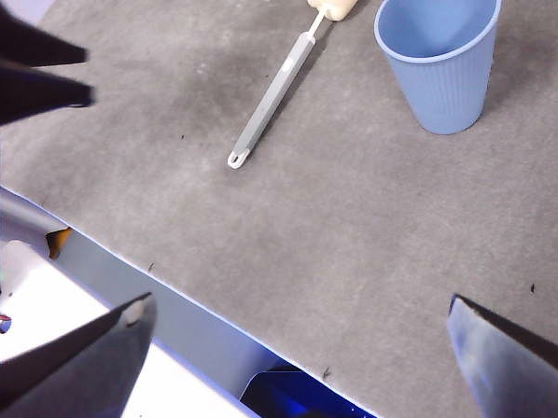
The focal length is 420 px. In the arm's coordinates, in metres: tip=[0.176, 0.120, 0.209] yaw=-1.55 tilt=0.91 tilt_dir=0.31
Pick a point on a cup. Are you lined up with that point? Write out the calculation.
Cup: pixel (442, 65)
Spot straight below the gripper: (399, 382)
Gap right in the picture ~ 0.061 m
Gap up in the picture ~ 0.178 m
Picture right, in the arm's axes = (cos(yaw), sin(yaw)) = (cos(-1.55), sin(-1.55)) = (0.021, -1.000)
Picture up, in the arm's axes = (-sin(yaw), cos(yaw)) = (1.000, 0.021)
Move = gap right * picture right + gap up * picture up = 0.061 * (0.021, -1.000) + 0.178 * (1.000, 0.021) = (0.179, -0.057) m
Target = tip + move = (0.176, 0.120) + (0.179, -0.057) = (0.355, 0.063) m
Distance to move = sqrt(0.179**2 + (-0.057)**2) = 0.188 m
Lined up (within 0.02 m)? 0.188 >= 0.02, so no
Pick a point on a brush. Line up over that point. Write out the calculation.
Brush: pixel (274, 98)
Spot straight below the gripper: (399, 382)
Gap right in the picture ~ -0.101 m
Gap up in the picture ~ 0.285 m
Picture right, in the arm's axes = (cos(yaw), sin(yaw)) = (cos(-1.55), sin(-1.55)) = (0.021, -1.000)
Picture up, in the arm's axes = (-sin(yaw), cos(yaw)) = (1.000, 0.021)
Move = gap right * picture right + gap up * picture up = -0.101 * (0.021, -1.000) + 0.285 * (1.000, 0.021) = (0.283, 0.107) m
Target = tip + move = (0.176, 0.120) + (0.283, 0.107) = (0.459, 0.227) m
Distance to move = sqrt(0.283**2 + 0.107**2) = 0.303 m
Lined up already (within 0.02 m)? 0.303 >= 0.02, so no
